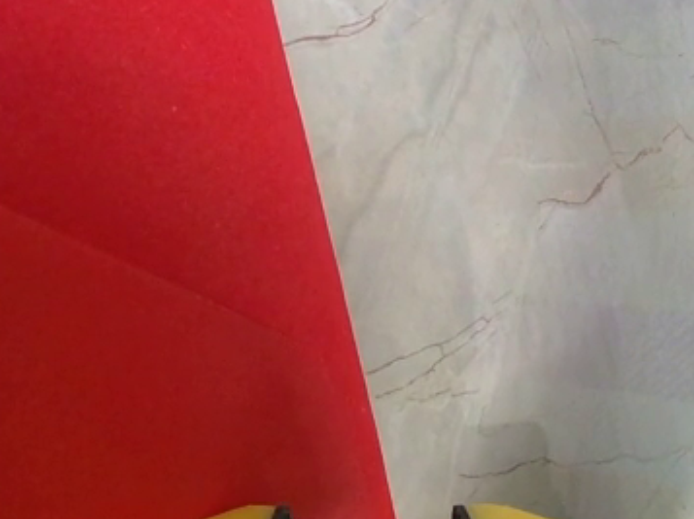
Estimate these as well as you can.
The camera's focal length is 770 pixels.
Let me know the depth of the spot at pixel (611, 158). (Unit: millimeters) Its depth is about 164 millimeters.
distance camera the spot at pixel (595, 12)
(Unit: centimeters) The depth is 15.6 centimeters.
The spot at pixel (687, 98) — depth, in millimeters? Maybe 193 millimeters.
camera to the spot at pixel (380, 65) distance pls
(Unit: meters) Somewhere near 0.111 meters.
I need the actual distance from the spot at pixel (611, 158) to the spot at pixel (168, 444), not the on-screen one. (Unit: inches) Straight line: 4.7 inches.
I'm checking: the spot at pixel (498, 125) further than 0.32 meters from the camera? No.
